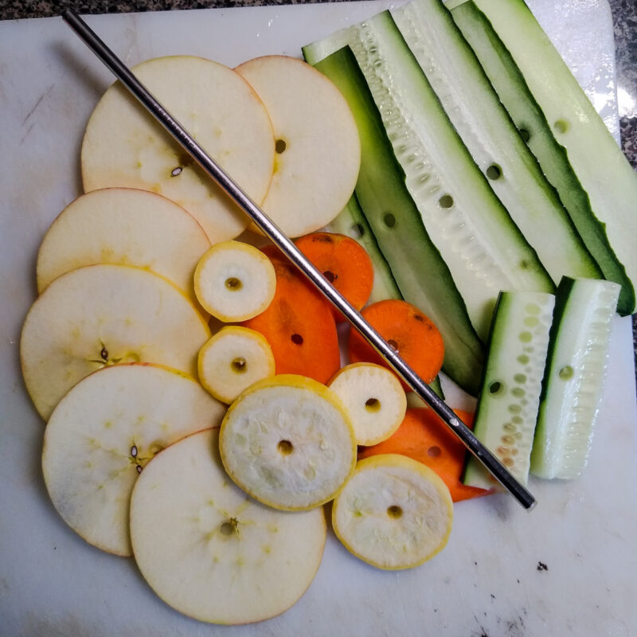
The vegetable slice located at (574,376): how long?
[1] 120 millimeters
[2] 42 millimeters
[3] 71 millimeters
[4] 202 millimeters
[3] 71 millimeters

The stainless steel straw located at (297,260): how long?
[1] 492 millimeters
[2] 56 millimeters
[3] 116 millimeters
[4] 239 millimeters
[4] 239 millimeters

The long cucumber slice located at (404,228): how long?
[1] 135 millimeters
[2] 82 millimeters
[1] 135 millimeters

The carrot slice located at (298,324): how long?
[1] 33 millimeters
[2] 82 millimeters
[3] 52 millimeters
[3] 52 millimeters

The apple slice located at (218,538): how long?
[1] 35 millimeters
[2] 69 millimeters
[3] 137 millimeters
[2] 69 millimeters

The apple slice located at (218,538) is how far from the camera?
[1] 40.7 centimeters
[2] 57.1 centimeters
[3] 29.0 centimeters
[3] 29.0 centimeters

